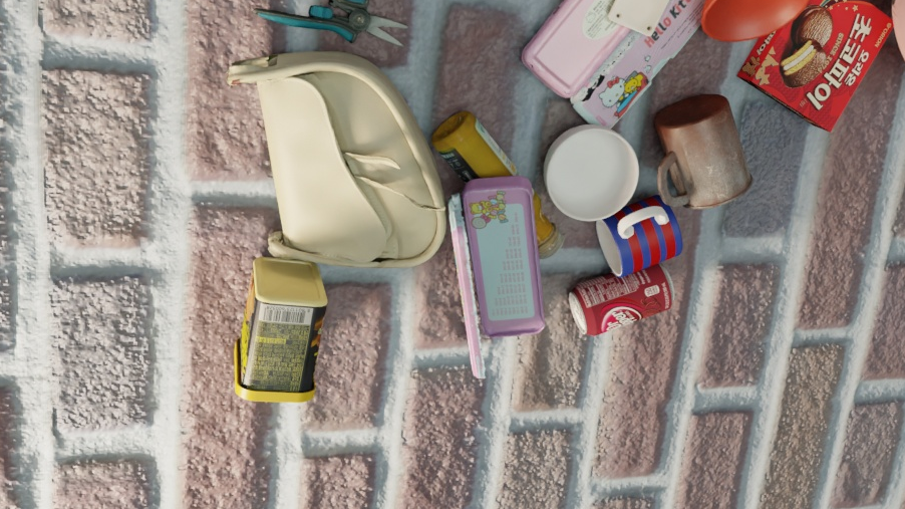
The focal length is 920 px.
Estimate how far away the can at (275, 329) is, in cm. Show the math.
Edges: (289, 260), (270, 402)
Real size ≈ 14.2 cm
Size in the image = √((289 - 270)² + (402 - 260)²) = 143 px
Distance from the camera = focal length × real size / size in the image = 920 × 14.2 / 143 = 91.4 cm
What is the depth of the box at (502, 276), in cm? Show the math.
Edges: (466, 183), (484, 376)
Real size ≈ 20.4 cm
Size in the image = √((484 - 466)² + (376 - 183)²) = 194 px
Distance from the camera = focal length × real size / size in the image = 920 × 20.4 / 194 = 96.7 cm
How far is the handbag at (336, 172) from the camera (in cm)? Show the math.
Edges: (230, 67), (435, 252)
Real size ≈ 26.9 cm
Size in the image = √((435 - 230)² + (252 - 67)²) = 276 px
Distance from the camera = focal length × real size / size in the image = 920 × 26.9 / 276 = 89.7 cm
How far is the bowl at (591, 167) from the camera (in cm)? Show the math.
Edges: (591, 124), (591, 221)
Real size ≈ 10.7 cm
Size in the image = 221 - 124 = 97 px
Distance from the camera = focal length × real size / size in the image = 920 × 10.7 / 97 = 101.5 cm
